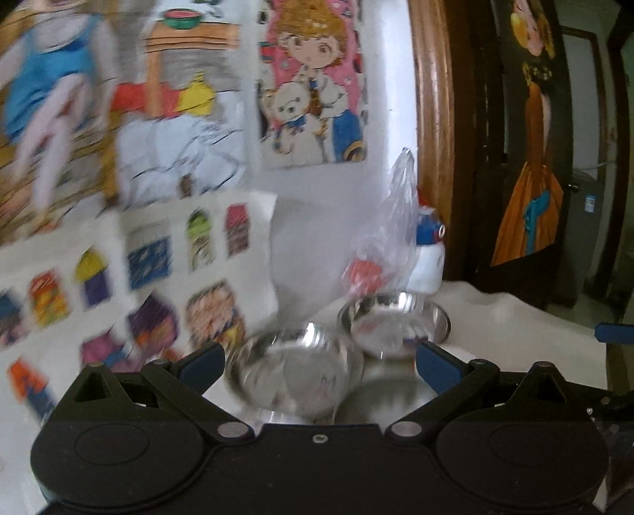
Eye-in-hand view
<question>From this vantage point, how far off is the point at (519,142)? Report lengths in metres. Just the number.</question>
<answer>0.696</answer>
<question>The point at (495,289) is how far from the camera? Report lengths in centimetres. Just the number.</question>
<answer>89.6</answer>
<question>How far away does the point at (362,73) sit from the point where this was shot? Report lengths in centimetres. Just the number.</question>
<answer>44.9</answer>
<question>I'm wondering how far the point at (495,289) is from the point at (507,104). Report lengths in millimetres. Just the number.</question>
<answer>611</answer>
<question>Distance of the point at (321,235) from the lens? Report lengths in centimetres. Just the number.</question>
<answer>47.6</answer>
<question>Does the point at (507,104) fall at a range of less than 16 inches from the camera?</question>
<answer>no</answer>
